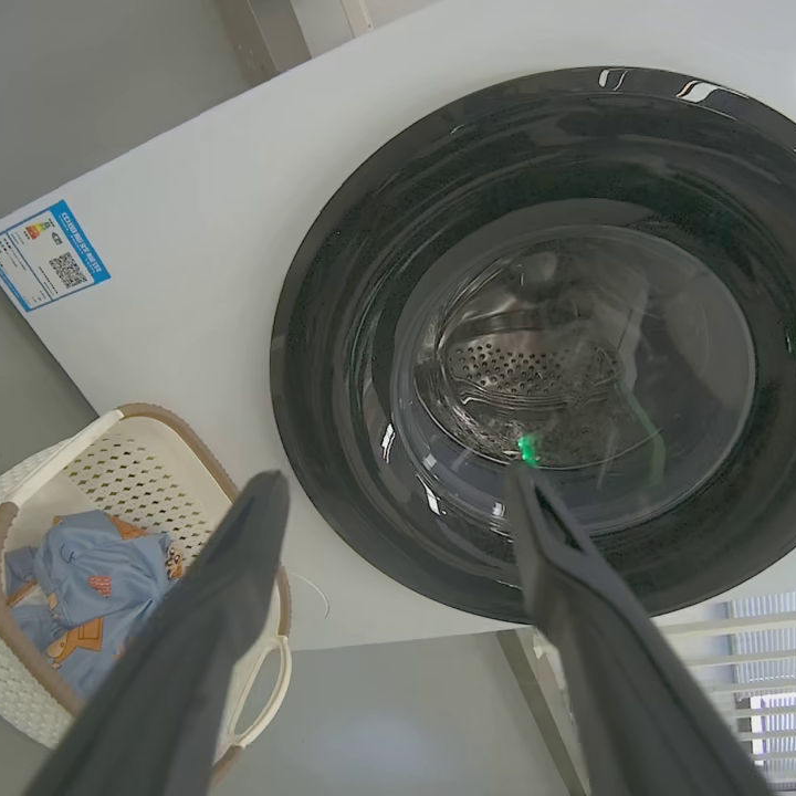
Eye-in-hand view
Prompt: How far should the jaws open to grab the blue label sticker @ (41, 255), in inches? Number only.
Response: 2.5

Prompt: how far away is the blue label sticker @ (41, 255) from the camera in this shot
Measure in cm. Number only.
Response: 43.3

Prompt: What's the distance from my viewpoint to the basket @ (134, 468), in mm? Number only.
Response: 491

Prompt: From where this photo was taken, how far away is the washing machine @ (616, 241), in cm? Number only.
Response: 38.5

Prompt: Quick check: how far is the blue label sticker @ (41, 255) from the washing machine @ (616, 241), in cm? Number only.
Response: 44.6

